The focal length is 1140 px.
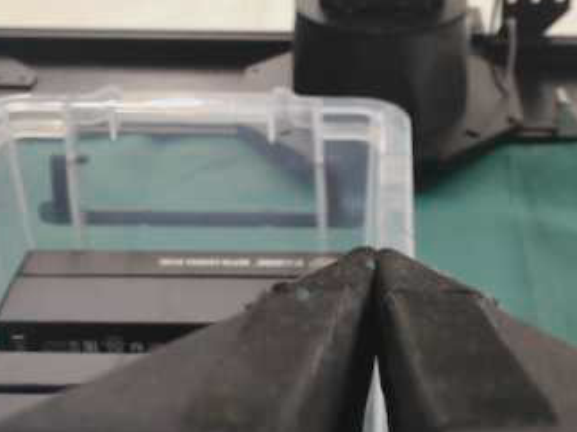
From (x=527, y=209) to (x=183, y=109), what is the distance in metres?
0.301

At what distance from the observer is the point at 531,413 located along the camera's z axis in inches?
3.18

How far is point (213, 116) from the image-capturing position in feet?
1.714

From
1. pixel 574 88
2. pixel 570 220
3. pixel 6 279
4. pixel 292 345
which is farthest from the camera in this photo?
pixel 574 88

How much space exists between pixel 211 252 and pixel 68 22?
7.586 feet

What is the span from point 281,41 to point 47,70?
0.633ft

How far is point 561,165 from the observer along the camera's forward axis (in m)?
0.785

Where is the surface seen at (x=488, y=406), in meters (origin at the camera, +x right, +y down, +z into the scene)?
(0.015, 0.014, 0.083)

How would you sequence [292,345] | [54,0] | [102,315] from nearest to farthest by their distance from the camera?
[292,345]
[102,315]
[54,0]

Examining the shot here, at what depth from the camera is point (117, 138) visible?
530mm

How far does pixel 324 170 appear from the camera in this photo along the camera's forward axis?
0.535 m

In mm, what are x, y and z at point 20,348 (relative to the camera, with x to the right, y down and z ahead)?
(-109, 54, 468)

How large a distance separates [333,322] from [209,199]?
439 millimetres

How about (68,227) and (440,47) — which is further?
(440,47)

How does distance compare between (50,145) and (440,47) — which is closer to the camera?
(50,145)

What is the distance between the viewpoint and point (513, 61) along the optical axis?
3.036 feet

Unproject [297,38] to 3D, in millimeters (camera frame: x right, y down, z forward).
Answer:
(6, -125, 803)

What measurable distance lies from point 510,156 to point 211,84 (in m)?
0.259

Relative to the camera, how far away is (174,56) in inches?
38.00

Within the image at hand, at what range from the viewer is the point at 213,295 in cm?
47.9

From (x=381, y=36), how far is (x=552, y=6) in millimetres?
240

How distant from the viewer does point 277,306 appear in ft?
0.382
